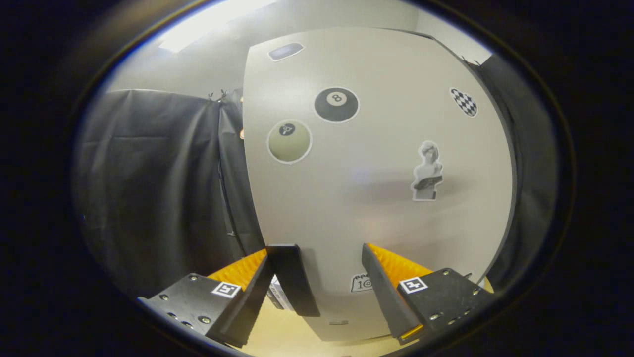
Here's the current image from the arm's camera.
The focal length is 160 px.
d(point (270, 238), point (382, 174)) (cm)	12.5
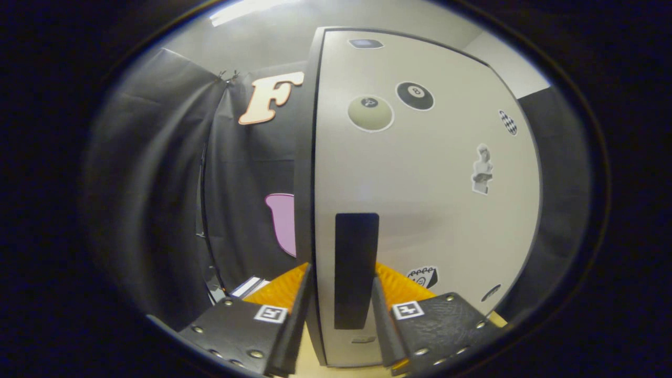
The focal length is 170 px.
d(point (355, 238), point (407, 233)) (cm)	6.8
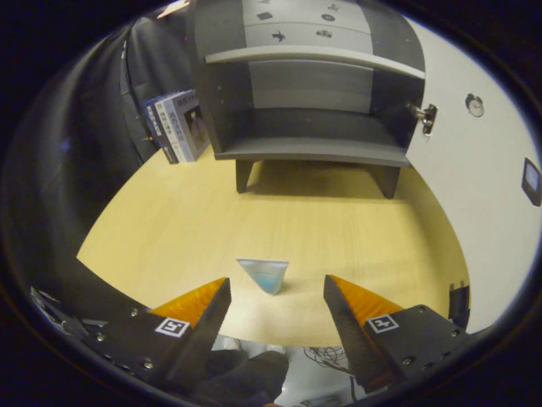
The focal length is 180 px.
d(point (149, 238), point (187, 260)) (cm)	12.5
